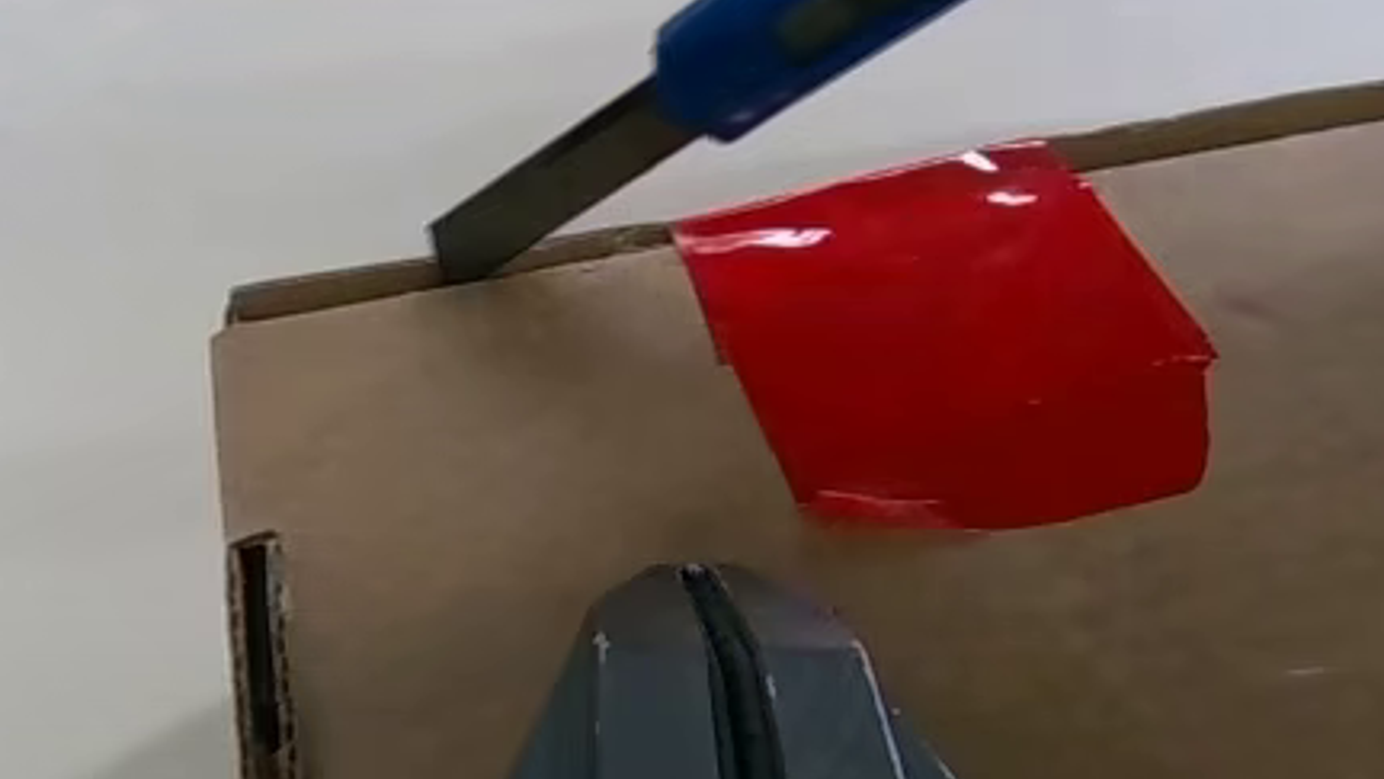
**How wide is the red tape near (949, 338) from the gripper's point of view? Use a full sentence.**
The span of the red tape near (949, 338) from edge to edge is 0.046 m.

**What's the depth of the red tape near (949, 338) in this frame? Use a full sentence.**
The photo places the red tape near (949, 338) at a depth of 0.126 m.

